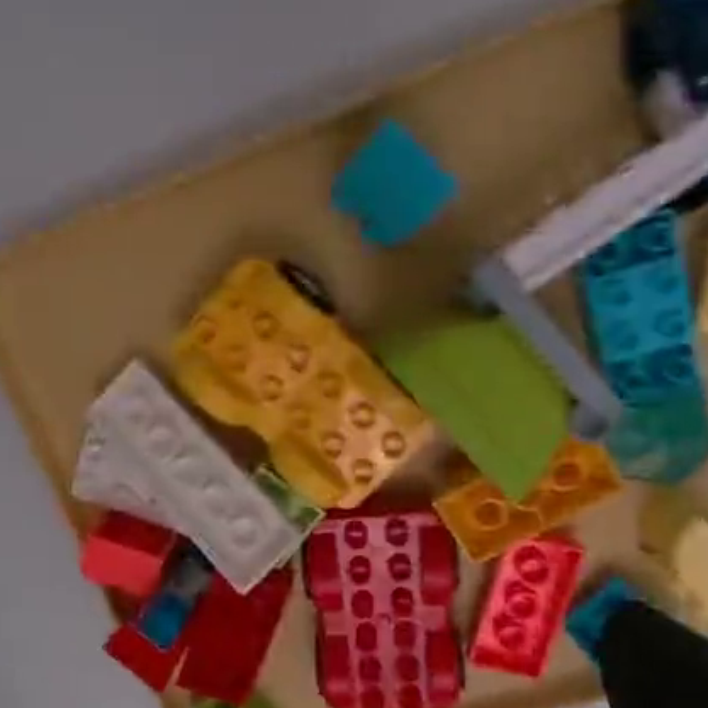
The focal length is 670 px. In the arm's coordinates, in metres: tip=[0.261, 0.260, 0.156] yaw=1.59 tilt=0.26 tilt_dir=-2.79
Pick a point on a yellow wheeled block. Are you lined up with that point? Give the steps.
Yellow wheeled block: pixel (301, 386)
Where the gripper would land: (319, 402)
Gap right in the image ≈ -0.007 m
Gap up in the image ≈ 0.006 m
Image right, in the arm's axes = (cos(yaw), sin(yaw)) = (cos(1.59), sin(1.59)) = (-0.019, 1.000)
Image up, in the arm's axes = (-sin(yaw), cos(yaw)) = (-1.000, -0.019)
Move = gap right * image right + gap up * image up = -0.007 * (-0.019, 1.000) + 0.006 * (-1.000, -0.019) = (-0.006, -0.007) m
New position = tip + move = (0.261, 0.260) + (-0.006, -0.007) = (0.255, 0.253) m
Length of the move = sqrt((-0.006)^2 + (-0.007)^2) = 0.009 m
Lined up (within 0.02 m)? 0.009 < 0.02, so yes
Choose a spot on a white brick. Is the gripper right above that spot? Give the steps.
White brick: pixel (196, 476)
Where the gripper would land: (319, 402)
Gap right in the image ≈ -0.048 m
Gap up in the image ≈ -0.029 m
Image right, in the arm's axes = (cos(yaw), sin(yaw)) = (cos(1.59), sin(1.59)) = (-0.019, 1.000)
Image up, in the arm's axes = (-sin(yaw), cos(yaw)) = (-1.000, -0.019)
Move = gap right * image right + gap up * image up = -0.048 * (-0.019, 1.000) + (-0.029) * (-1.000, -0.019) = (0.030, -0.047) m
New position = tip + move = (0.261, 0.260) + (0.030, -0.047) = (0.291, 0.213) m
Length of the move = sqrt(0.030^2 + (-0.047)^2) = 0.056 m
Lined up (within 0.02 m)? 0.056 >= 0.02, so no
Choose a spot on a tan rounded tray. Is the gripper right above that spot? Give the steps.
Tan rounded tray: pixel (89, 299)
Where the gripper would land: (319, 402)
Gap right in the image ≈ -0.094 m
Gap up in the image ≈ 0.038 m
Image right, in the arm's axes = (cos(yaw), sin(yaw)) = (cos(1.59), sin(1.59)) = (-0.019, 1.000)
Image up, in the arm's axes = (-sin(yaw), cos(yaw)) = (-1.000, -0.019)
Move = gap right * image right + gap up * image up = -0.094 * (-0.019, 1.000) + 0.038 * (-1.000, -0.019) = (-0.036, -0.095) m
New position = tip + move = (0.261, 0.260) + (-0.036, -0.095) = (0.225, 0.165) m
Length of the move = sqrt((-0.036)^2 + (-0.095)^2) = 0.102 m
Lined up (within 0.02 m)? 0.102 >= 0.02, so no
